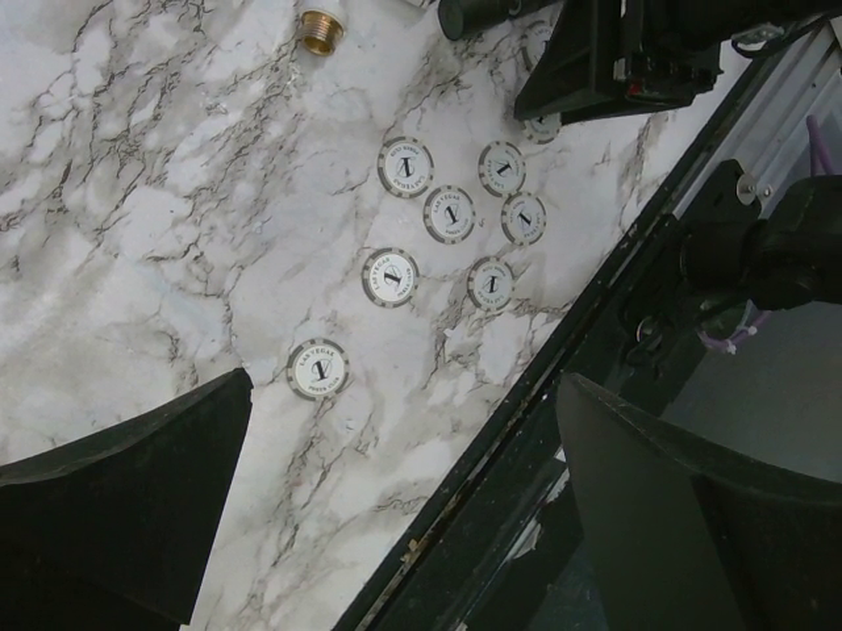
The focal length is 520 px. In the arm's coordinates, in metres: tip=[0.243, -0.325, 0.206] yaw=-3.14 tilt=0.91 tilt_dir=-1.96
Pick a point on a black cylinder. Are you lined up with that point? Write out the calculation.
Black cylinder: pixel (463, 20)
Where the gripper would land if lowered straight down: (278, 337)
Offset right in the picture ≈ 0.110 m
Offset up in the picture ≈ 0.200 m
Picture right, in the arm's axes = (cos(yaw), sin(yaw)) = (cos(-3.14), sin(-3.14)) = (-1.000, -0.002)
Picture up, in the arm's axes = (-sin(yaw), cos(yaw)) = (0.002, -1.000)
Move = offset right × picture right + offset up × picture up = 0.110 × (-1.000, -0.002) + 0.200 × (0.002, -1.000) = (-0.110, -0.200) m
Target = tip + move = (0.243, -0.325) + (-0.110, -0.200) = (0.133, -0.525) m
Distance to move = √((-0.110)² + (-0.200)²) = 0.228 m
Lined up (within 0.02 m)? 0.228 ≥ 0.02, so no
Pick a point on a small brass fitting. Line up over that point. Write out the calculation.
Small brass fitting: pixel (322, 32)
Where the gripper would land if lowered straight down: (278, 337)
Offset right in the picture ≈ 0.021 m
Offset up in the picture ≈ 0.176 m
Picture right, in the arm's axes = (cos(yaw), sin(yaw)) = (cos(-3.14), sin(-3.14)) = (-1.000, -0.002)
Picture up, in the arm's axes = (-sin(yaw), cos(yaw)) = (0.002, -1.000)
Move = offset right × picture right + offset up × picture up = 0.021 × (-1.000, -0.002) + 0.176 × (0.002, -1.000) = (-0.021, -0.176) m
Target = tip + move = (0.243, -0.325) + (-0.021, -0.176) = (0.222, -0.501) m
Distance to move = √((-0.021)² + (-0.176)²) = 0.177 m
Already lined up (within 0.02 m)? 0.177 ≥ 0.02, so no
